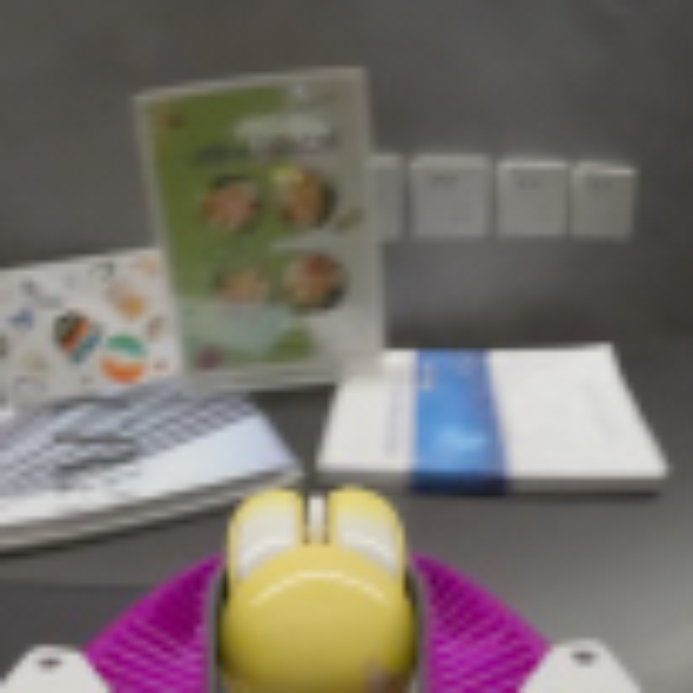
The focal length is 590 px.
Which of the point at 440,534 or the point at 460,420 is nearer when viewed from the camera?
the point at 440,534

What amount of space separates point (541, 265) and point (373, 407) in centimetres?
29.9

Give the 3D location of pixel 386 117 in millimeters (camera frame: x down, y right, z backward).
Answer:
(-246, 46, -601)

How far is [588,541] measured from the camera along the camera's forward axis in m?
0.407

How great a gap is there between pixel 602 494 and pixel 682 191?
46.2 cm

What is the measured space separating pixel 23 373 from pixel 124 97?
0.323 metres

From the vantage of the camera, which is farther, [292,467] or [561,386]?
[561,386]

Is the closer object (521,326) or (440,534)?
(440,534)

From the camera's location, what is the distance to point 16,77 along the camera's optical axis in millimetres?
523

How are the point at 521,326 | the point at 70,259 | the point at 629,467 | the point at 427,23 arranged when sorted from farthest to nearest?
the point at 521,326, the point at 70,259, the point at 427,23, the point at 629,467

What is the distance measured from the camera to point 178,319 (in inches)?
22.92

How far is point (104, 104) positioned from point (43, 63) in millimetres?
89

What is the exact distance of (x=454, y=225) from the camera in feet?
2.144

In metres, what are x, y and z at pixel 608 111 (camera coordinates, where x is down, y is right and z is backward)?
(-0.283, 0.325, -0.626)

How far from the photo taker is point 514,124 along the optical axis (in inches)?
24.46

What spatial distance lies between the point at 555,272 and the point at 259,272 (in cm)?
36.8

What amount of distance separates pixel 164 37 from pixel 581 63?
475 millimetres

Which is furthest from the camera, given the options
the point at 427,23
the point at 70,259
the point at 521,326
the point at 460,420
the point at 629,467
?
the point at 521,326

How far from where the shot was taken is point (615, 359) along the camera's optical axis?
2.277 ft

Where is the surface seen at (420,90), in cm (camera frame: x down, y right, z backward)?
(-27.6, 8.4, -59.4)

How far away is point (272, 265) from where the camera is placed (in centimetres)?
57.1

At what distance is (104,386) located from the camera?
61.6 centimetres

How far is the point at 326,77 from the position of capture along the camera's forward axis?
50.4cm
